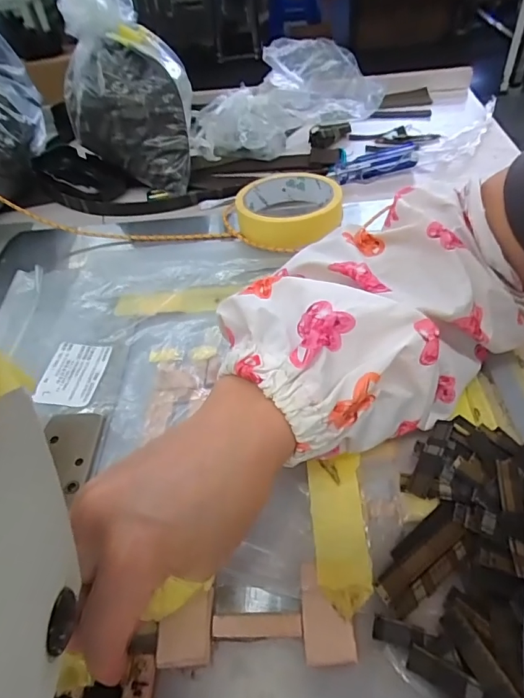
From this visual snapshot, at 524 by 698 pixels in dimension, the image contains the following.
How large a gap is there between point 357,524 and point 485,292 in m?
0.135

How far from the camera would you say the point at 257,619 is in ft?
0.648

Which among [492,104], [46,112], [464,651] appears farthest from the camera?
[46,112]

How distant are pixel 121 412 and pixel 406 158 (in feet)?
1.222

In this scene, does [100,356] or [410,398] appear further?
[100,356]

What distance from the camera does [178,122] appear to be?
1.416 feet

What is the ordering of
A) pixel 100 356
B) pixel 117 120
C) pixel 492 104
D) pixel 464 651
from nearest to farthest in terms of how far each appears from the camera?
1. pixel 464 651
2. pixel 100 356
3. pixel 117 120
4. pixel 492 104

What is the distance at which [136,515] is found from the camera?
157mm

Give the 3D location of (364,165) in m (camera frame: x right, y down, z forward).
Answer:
(0.104, -0.188, 0.450)

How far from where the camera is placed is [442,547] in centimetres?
20.4

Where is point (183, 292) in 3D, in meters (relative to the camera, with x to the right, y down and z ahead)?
(-0.062, -0.045, 0.346)

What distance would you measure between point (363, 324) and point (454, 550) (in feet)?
0.358

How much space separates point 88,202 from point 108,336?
0.651 ft

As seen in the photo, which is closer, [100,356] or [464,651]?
[464,651]

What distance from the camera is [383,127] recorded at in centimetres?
52.8

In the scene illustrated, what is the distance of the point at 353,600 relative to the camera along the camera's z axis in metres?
0.193

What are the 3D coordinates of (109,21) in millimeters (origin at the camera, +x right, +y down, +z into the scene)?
(-147, -315, 415)

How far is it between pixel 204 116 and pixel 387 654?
527mm

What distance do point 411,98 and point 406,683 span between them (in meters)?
0.626

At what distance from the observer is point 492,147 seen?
0.480m

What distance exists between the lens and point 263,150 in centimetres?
48.7

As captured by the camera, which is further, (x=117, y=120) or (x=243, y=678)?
(x=117, y=120)

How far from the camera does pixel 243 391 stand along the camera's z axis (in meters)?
0.196
